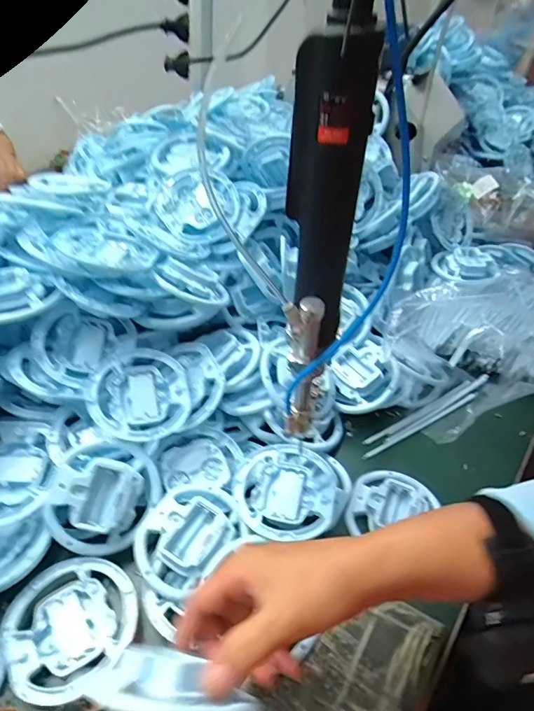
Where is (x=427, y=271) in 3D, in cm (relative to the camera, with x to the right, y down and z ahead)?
(26.1, -13.7, 71.1)

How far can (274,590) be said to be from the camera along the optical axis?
0.847 feet

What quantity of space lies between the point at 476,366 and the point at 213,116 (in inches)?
24.22

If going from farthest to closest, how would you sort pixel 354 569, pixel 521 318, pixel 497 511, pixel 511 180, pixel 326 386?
pixel 511 180
pixel 521 318
pixel 326 386
pixel 497 511
pixel 354 569

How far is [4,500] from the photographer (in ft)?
1.365

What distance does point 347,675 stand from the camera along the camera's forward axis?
0.342 metres

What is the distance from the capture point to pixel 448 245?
0.729 metres

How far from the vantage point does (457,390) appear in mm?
604

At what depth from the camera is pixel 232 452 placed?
1.580 feet

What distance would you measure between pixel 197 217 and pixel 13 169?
821mm

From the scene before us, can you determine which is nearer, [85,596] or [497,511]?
[497,511]

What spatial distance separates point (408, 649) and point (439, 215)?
619mm

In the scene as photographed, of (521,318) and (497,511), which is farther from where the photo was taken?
(521,318)

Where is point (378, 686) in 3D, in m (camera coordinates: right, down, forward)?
(0.086, 0.256, 0.338)

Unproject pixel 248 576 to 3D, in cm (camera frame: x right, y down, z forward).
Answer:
(-1.1, 13.7, 27.1)

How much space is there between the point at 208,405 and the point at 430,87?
643 millimetres

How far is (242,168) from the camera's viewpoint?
2.082ft

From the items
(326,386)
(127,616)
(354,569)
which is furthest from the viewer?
(326,386)

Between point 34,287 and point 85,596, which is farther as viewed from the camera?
point 34,287

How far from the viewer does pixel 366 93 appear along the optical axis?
227 mm

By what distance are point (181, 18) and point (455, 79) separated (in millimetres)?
705

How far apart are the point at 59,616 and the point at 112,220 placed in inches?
17.39

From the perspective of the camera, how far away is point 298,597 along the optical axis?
257mm
